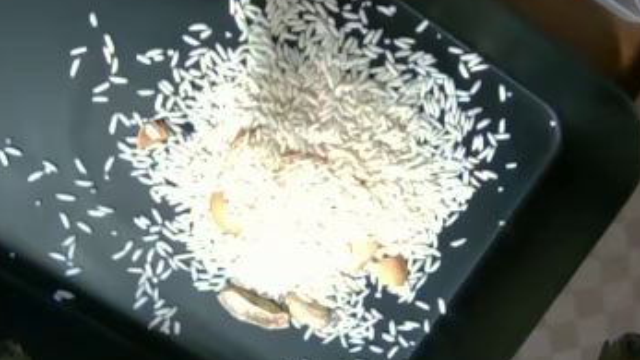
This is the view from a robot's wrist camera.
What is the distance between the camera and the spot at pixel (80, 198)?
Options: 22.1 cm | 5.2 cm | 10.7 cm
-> 22.1 cm
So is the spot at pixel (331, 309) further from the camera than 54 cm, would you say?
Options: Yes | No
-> No
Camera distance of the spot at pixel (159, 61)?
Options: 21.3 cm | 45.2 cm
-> 21.3 cm
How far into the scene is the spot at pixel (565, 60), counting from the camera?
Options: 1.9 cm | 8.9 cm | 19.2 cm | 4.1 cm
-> 19.2 cm
